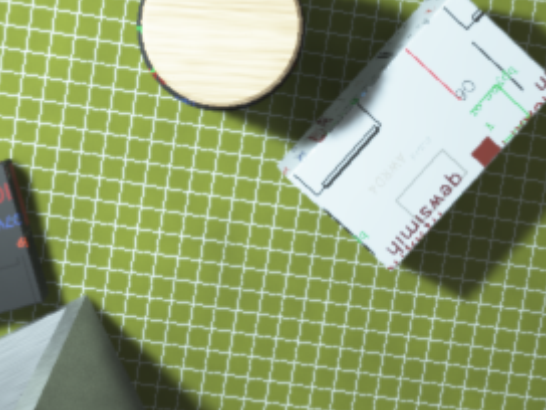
farthest of point x=107, y=392 and the jar at pixel x=219, y=27:
point x=107, y=392
the box at pixel x=418, y=125–the jar at pixel x=219, y=27 distance (inches):
5
point x=302, y=63 depth from viewpoint (inches):
26
point x=450, y=97 distance to camera (inches):
23
the box at pixel x=418, y=125 camera range (inches):
23
point x=394, y=121 distance from viewpoint (inches):
23
camera-to-point x=93, y=334 distance (inches):
25
point x=183, y=107 depth estimate (inches):
26
